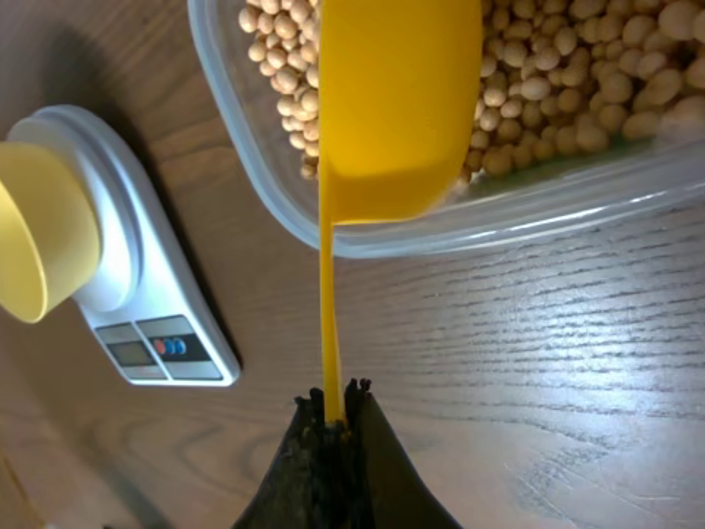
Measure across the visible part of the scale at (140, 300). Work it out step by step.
Real size ≈ 21.5 cm
Opposite edges: (47, 108), (182, 385)
Apparent size = sqrt((182 - 47)^2 + (385 - 108)^2) = 308 px
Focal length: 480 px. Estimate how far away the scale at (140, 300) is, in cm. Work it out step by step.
Distance from the camera = focal length * real size / apparent size = 480 * 21.5 / 308 = 33.5 cm
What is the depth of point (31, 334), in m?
0.571
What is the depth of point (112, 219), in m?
0.294
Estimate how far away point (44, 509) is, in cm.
90.7
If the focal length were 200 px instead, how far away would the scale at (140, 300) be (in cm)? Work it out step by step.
Distance from the camera = focal length * real size / apparent size = 200 * 21.5 / 308 = 14.0 cm
